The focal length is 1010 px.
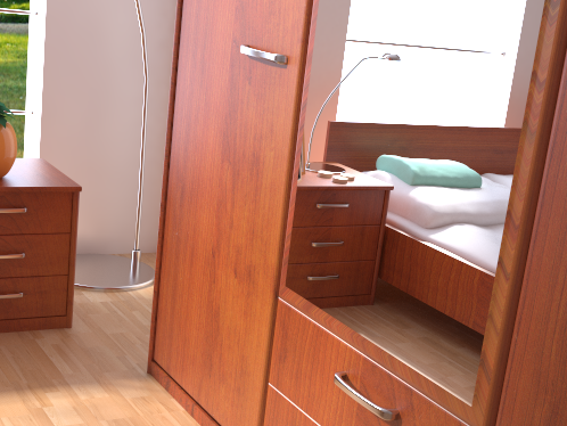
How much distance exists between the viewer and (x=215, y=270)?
2337mm

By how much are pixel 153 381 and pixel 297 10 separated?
1.13 m

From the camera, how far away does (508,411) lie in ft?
4.87

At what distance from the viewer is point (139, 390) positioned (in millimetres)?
2588

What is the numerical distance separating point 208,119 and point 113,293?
1138 millimetres

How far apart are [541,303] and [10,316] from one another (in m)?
1.85

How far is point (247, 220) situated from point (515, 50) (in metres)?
0.88

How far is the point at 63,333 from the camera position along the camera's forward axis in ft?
9.56

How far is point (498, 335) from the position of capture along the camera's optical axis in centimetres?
150

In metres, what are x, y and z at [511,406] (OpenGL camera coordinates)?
(0.34, -0.29, -1.48)

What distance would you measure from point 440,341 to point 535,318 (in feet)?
0.72

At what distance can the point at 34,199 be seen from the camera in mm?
2817

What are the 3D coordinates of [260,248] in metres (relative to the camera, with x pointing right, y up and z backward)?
(-0.05, -0.08, -2.15)

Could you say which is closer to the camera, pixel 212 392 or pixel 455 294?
pixel 455 294

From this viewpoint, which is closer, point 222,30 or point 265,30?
point 265,30

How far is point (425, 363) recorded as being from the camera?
165cm

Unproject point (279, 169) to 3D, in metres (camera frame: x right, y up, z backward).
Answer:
(-0.01, 0.09, -2.07)

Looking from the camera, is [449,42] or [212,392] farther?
[212,392]

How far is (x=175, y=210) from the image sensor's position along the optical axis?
252 cm

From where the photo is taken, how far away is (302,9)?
6.50 feet

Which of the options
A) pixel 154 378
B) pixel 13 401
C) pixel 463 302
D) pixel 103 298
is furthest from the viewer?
pixel 103 298

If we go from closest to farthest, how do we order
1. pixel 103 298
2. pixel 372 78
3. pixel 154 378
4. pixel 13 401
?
1. pixel 372 78
2. pixel 13 401
3. pixel 154 378
4. pixel 103 298

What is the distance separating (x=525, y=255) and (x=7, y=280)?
1780 millimetres
